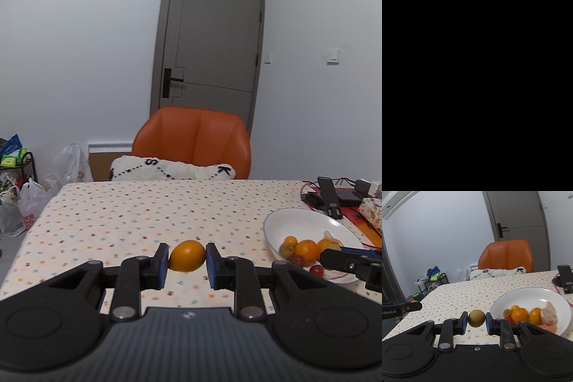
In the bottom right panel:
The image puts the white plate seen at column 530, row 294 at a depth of 0.3 m.
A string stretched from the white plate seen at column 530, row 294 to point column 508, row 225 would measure 1.5 m.
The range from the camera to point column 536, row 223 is 1.3 m.
